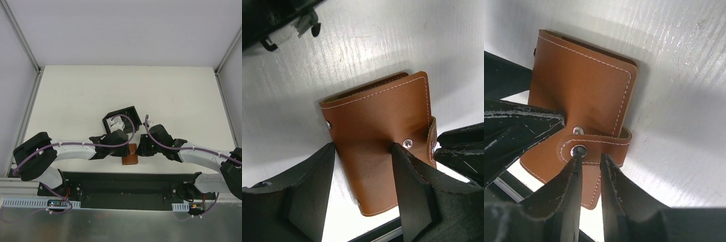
Projected onto the approach axis, the distance from the fingertips to the closure strap seen at 609,147 comes to 1.0cm.
The left-right offset of the closure strap seen at 609,147 with respect to the end effector is 1.1cm right.
